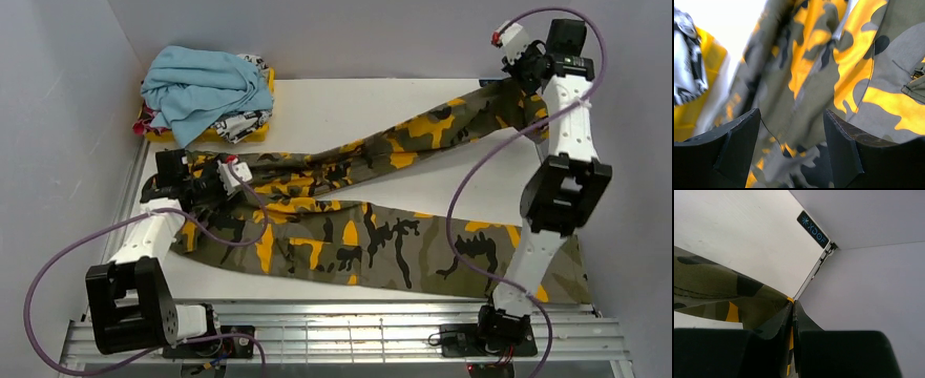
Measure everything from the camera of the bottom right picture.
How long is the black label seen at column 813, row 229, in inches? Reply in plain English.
The longest measurement of the black label seen at column 813, row 229 is around 4.4 in.
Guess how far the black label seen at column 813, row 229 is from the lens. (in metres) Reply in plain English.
From the viewpoint of this photo, the black label seen at column 813, row 229 is 0.403 m away.
